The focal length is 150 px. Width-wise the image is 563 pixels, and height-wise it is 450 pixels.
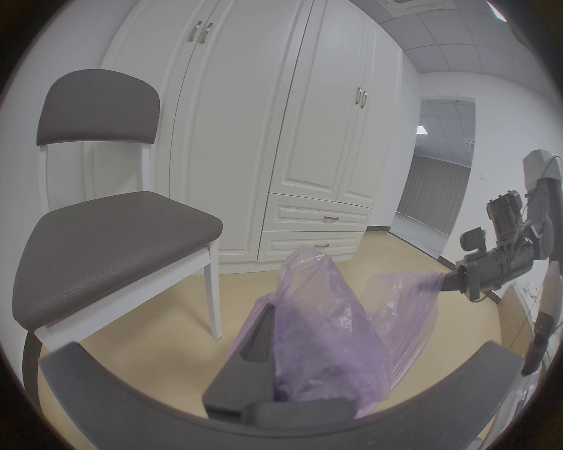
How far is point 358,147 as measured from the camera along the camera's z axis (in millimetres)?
728

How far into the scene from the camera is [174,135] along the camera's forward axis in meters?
0.413

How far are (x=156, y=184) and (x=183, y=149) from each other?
164mm

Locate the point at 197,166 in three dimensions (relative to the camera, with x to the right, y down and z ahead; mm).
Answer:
(-306, -217, 493)

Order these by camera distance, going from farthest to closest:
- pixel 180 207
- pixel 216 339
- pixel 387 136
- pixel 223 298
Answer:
1. pixel 387 136
2. pixel 223 298
3. pixel 216 339
4. pixel 180 207

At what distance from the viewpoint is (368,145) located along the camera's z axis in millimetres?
750

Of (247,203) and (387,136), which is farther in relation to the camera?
(387,136)

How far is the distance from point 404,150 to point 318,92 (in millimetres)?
2093

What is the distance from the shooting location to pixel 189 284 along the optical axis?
0.622m

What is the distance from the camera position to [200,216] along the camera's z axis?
29.1cm

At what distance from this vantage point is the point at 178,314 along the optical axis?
463 mm

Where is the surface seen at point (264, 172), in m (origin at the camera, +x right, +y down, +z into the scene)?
(-0.067, -0.219, 0.603)

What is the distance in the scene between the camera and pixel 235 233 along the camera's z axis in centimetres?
66.9

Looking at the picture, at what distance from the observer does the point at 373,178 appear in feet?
2.849

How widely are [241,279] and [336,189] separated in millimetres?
698

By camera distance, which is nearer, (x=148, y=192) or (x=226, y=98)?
(x=148, y=192)

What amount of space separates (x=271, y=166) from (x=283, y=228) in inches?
12.00

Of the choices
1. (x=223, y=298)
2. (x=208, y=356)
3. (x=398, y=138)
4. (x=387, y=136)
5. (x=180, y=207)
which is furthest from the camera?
(x=398, y=138)

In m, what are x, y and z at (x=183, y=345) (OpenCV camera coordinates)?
(-0.321, 0.396, 0.362)

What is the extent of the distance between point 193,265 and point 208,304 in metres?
0.173

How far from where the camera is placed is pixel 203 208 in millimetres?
567

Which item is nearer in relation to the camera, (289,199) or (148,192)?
(148,192)

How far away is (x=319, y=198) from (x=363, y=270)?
2.297ft
